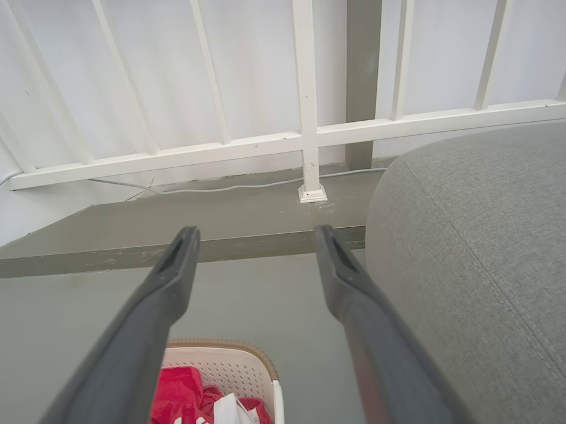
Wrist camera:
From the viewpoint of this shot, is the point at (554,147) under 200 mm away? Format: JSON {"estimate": false}
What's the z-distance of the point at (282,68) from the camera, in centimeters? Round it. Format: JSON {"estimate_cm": 85}
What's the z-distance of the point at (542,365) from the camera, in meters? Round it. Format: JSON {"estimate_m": 0.20}
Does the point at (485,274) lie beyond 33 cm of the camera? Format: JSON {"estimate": false}
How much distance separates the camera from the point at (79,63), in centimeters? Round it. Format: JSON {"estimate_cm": 78}
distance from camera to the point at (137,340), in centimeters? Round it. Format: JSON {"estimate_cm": 6}
